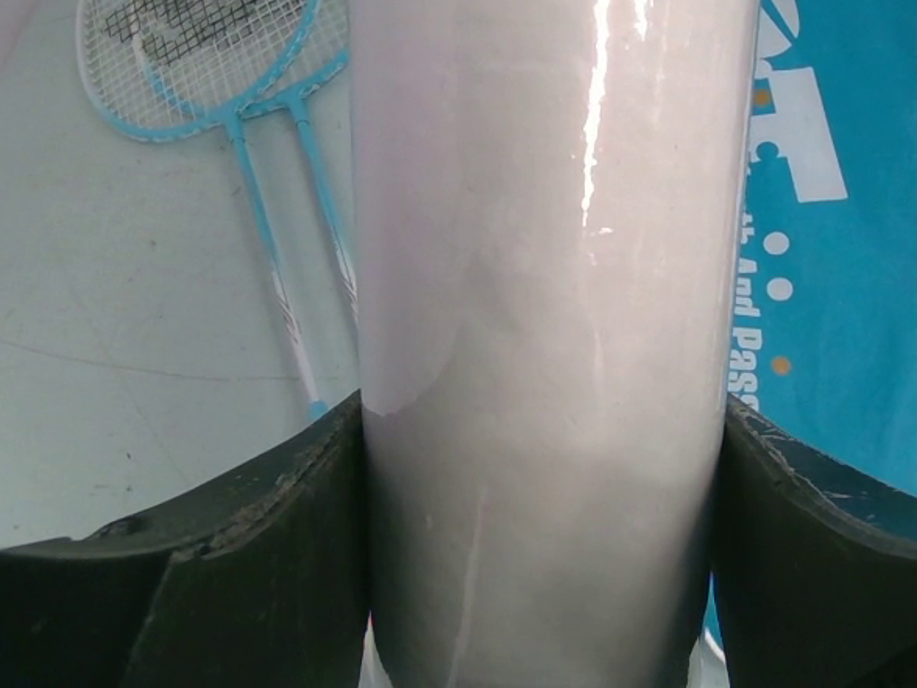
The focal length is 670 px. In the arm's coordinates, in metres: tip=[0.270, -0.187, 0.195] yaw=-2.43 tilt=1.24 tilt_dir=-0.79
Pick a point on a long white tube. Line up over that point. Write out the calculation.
Long white tube: at (559, 173)
Spot straight below the gripper: (545, 395)
Gap right in the image: about 0.017 m
Gap up in the image: about 0.013 m
Image right, in the arm's axes = (cos(yaw), sin(yaw)) = (cos(-2.43), sin(-2.43)) = (-0.757, -0.653)
Image up, in the arm's axes = (-sin(yaw), cos(yaw)) = (0.653, -0.757)
Move = gap right * image right + gap up * image up = 0.017 * (-0.757, -0.653) + 0.013 * (0.653, -0.757) = (-0.004, -0.021) m
Goal = tip + move = (0.270, -0.187) + (-0.004, -0.021) = (0.266, -0.208) m
Distance to move = sqrt((-0.004)^2 + (-0.021)^2) = 0.021 m
Lined up to begin with (within 0.02 m)? 0.021 >= 0.02, so no
